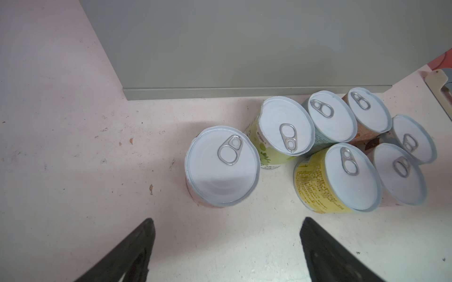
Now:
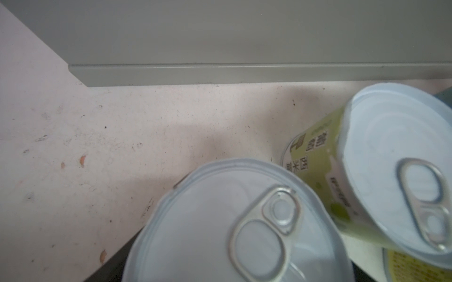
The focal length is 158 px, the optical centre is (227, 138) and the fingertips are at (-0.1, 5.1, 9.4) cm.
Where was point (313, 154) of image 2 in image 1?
[252, 126]
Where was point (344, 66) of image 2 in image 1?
[271, 87]
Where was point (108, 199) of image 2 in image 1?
[150, 160]
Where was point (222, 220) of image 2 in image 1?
[215, 147]
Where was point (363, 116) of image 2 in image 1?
[268, 108]
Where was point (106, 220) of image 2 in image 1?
[150, 170]
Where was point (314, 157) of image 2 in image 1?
[252, 127]
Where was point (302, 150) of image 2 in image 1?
[249, 127]
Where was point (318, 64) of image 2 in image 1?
[258, 87]
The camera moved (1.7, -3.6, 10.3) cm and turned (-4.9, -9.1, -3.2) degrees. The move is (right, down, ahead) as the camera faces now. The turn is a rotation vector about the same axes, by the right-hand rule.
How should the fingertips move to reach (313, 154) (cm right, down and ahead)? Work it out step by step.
Match in image 1: (252, 126)
Lens distortion: small
Corrected for the turn = (252, 126) rotated by (4.9, 9.1, 3.2) degrees = (280, 114)
Parallax in y = 114 - 154 = -40 px
Pixels from centre = 114 - 138 = -24 px
Depth = (focal length * move down - pixels from centre * move ahead) / parallax = (158 * (-3.6) - (-24) * 10.3) / (-40) = (-568.8 - (-247.2)) / (-40) = -321.6 / (-40) = 8.0 cm
Right of the camera = (x - centre x) * depth / focal length = (313 - 227) * 8.0 / 158 = 4.4 cm
Down from the camera = (y - centre y) * depth / focal length = (154 - 138) * 8.0 / 158 = 0.8 cm
From the fingertips = (right, down, depth) - fingertips = (4.4, 0.8, 8.0) - (-0.1, 5.1, 9.4) = (4.5, -4.3, -1.4) cm
Between the fingers? no
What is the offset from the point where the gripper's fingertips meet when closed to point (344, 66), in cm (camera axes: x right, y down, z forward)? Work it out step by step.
Match in image 1: (271, 87)
Lens distortion: small
Corrected for the turn = (271, 87) rotated by (4.9, 9.1, 3.2) degrees = (305, 71)
Parallax in x = 305 - 344 = -39 px
Pixels from centre = 305 - 227 = 78 px
Depth = (focal length * move right - pixels from centre * move ahead) / parallax = (158 * 1.7 - 78 * 10.3) / (-39) = (268.6 - 803.4) / (-39) = -534.8 / (-39) = 13.7 cm
Right of the camera ≈ 10.2 cm
Down from the camera ≈ -5.8 cm
From the fingertips = (right, down, depth) - fingertips = (10.2, -5.8, 13.7) - (-0.1, 5.1, 9.4) = (10.3, -10.9, 4.3) cm
Between the fingers? no
